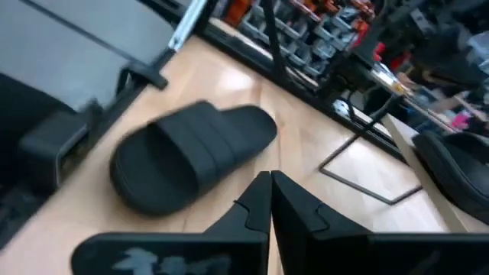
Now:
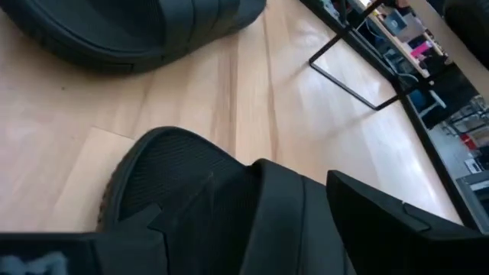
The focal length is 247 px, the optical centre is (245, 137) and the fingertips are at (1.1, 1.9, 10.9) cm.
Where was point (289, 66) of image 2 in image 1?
[299, 175]
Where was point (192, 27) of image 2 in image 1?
[216, 174]
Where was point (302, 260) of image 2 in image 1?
out of view
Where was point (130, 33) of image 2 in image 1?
[177, 187]
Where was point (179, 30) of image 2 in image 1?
[208, 181]
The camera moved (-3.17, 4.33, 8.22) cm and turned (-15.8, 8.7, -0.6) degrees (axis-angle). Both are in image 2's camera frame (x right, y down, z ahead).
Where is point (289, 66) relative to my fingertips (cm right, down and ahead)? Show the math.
In image 1: (299, 175)
Lens distortion: small
With the camera's turn undone = (299, 175) rotated by (15.8, -8.7, 0.6) degrees = (260, 107)
Parallax in y = 107 - 66 = 41 px
Pixels from centre = 107 - 137 = -30 px
Depth = (focal length · move down - pixels from centre · move ahead) / parallax = (247 · 4.33 - (-30) · 8.22) / 41 = (1069.51 - (-246.6)) / 41 = 1316.11 / 41 = 32.1 cm
Right of the camera = (x - centre x) · depth / focal length = (289 - 245) · 32.1 / 247 = 5.7 cm
Down from the camera = (y - centre y) · depth / focal length = (66 - 137) · 32.1 / 247 = -9.2 cm
Offset = (right, down, depth) - fingertips = (5.7, -9.2, 32.1) - (1.1, 1.9, 10.9) = (4.6, -11.1, 21.2) cm
Between the fingers? no
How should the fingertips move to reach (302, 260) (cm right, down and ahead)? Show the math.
In image 1: out of view, so can't triangulate
Depth by eye ≈ 12.6 cm
Right of the camera = (x - centre x) · depth / focal length = (302 - 245) · 12.6 / 247 = 2.9 cm
Down from the camera = (y - centre y) · depth / focal length = (260 - 137) · 12.6 / 247 = 6.3 cm
Offset = (right, down, depth) - fingertips = (2.9, 6.3, 12.6) - (1.1, 1.9, 10.9) = (1.8, 4.4, 1.7) cm
Between the fingers? no
